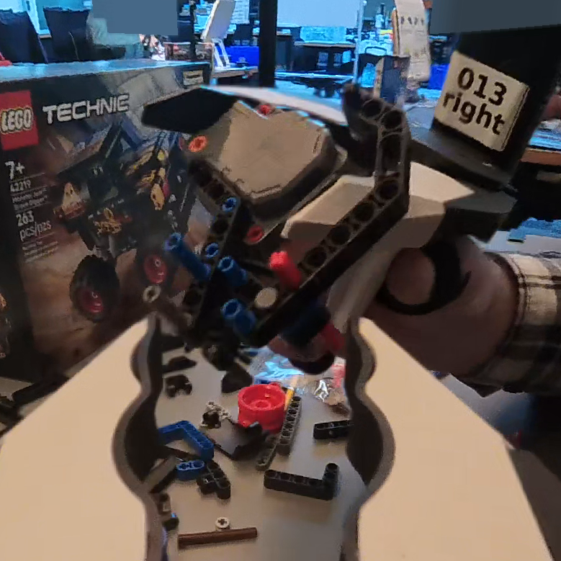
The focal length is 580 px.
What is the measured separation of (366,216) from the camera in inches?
6.43

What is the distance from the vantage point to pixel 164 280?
1.727 feet

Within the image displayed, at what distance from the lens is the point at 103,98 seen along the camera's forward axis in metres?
0.422

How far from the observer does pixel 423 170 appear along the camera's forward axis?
23.2 centimetres

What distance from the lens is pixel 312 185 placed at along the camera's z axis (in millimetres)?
182

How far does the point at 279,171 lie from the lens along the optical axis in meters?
0.182

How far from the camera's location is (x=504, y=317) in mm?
314

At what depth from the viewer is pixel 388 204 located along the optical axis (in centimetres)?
15.8
